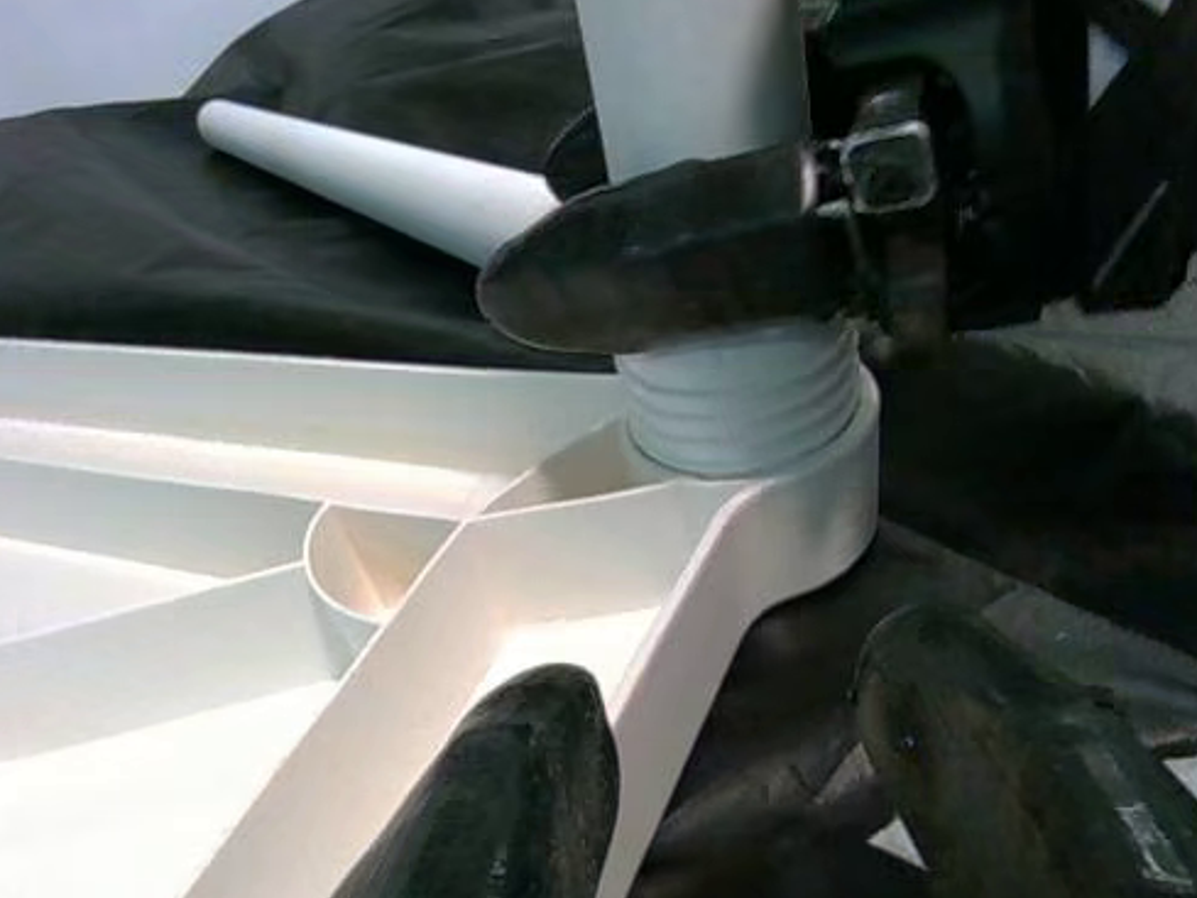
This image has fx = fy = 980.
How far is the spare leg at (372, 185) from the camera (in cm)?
35.1
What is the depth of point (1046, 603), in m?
0.19
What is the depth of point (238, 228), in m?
0.38
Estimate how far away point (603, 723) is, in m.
0.10
